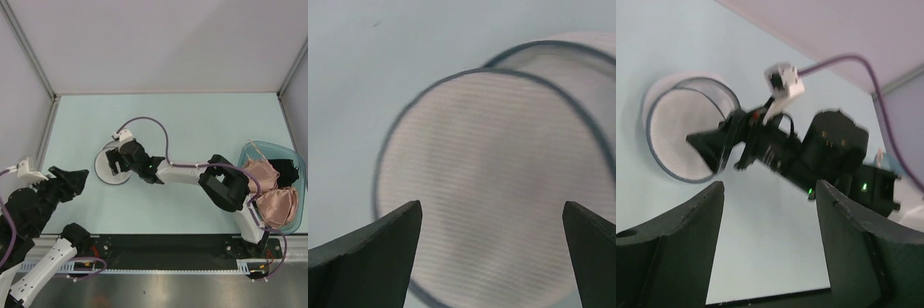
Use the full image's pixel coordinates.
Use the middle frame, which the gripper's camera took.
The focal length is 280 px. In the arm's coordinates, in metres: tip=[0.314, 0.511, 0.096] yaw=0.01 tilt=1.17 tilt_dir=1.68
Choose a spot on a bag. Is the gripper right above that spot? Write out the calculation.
Bag: pixel (490, 182)
Spot straight below the gripper: (497, 212)
Offset right in the picture: about -0.003 m
Offset up in the picture: about 0.019 m
Picture right, in the arm's axes = (cos(yaw), sin(yaw)) = (cos(0.01), sin(0.01)) = (1.000, 0.010)
Picture up, in the arm's axes = (-sin(yaw), cos(yaw)) = (-0.010, 1.000)
Move = offset right * picture right + offset up * picture up = -0.003 * (1.000, 0.010) + 0.019 * (-0.010, 1.000) = (-0.003, 0.019) m
New position = tip + move = (0.314, 0.511) + (-0.003, 0.019) = (0.311, 0.530) m
Length of the move = sqrt((-0.003)^2 + 0.019^2) = 0.019 m
Lined up (within 0.02 m)? 0.019 < 0.02, so yes
